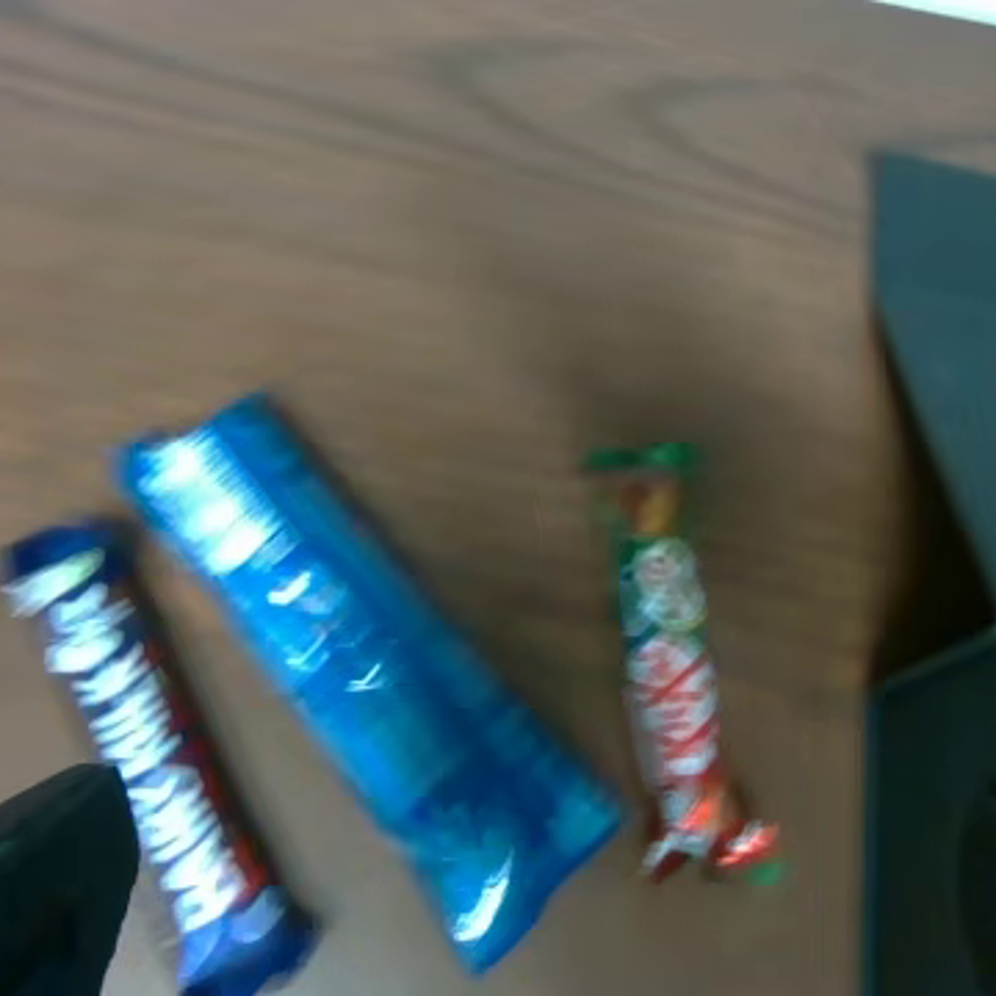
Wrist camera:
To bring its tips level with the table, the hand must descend 18.3 cm.
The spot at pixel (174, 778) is 2.5 cm above the table.
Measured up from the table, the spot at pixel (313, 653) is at 3.8 cm.
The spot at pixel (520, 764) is 3.1 cm above the table.
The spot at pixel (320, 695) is 3.4 cm above the table.
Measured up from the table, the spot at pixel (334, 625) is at 4.1 cm.
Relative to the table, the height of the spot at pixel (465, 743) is 3.7 cm.
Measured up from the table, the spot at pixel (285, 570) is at 4.2 cm.
